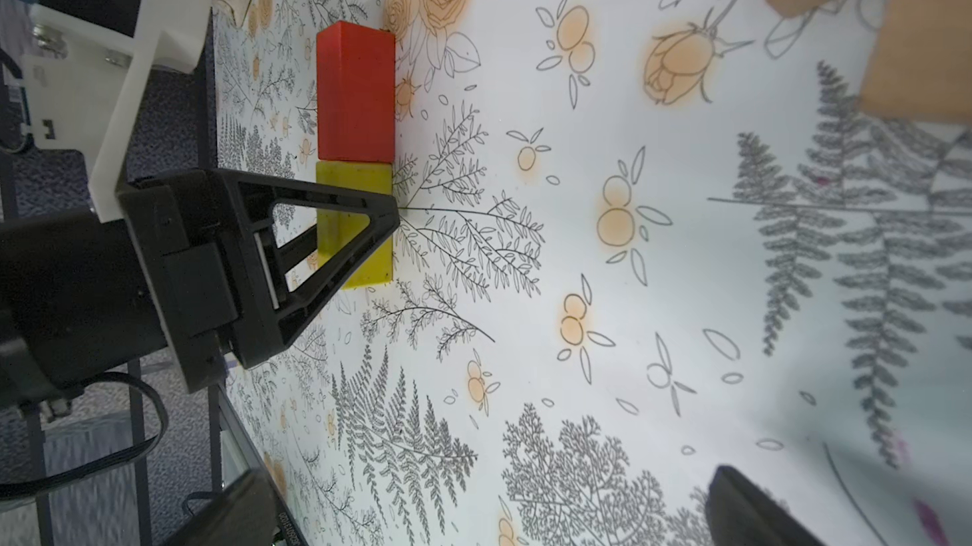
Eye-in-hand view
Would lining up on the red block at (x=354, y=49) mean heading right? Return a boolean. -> False
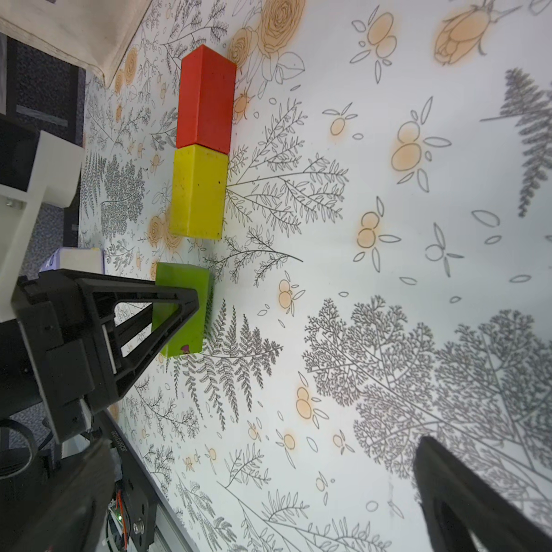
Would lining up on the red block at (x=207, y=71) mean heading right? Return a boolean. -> False
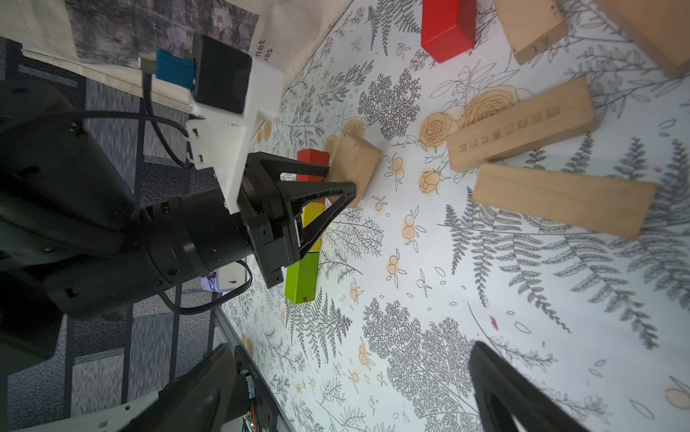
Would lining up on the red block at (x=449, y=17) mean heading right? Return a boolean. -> True
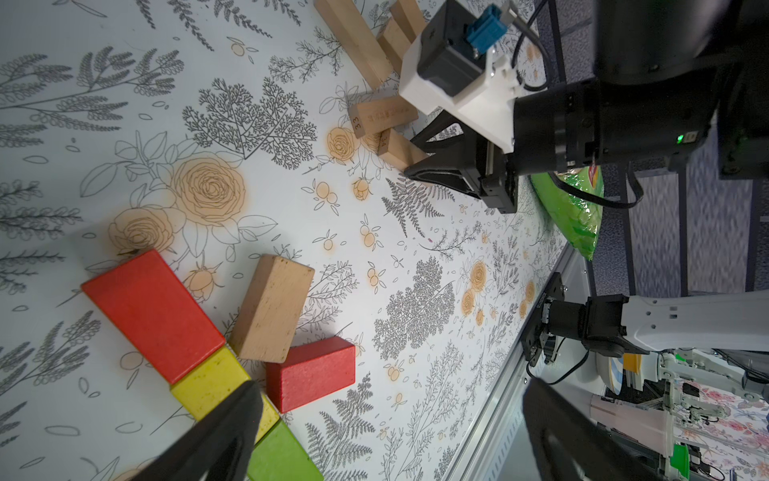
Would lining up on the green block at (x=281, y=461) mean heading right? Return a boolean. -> False
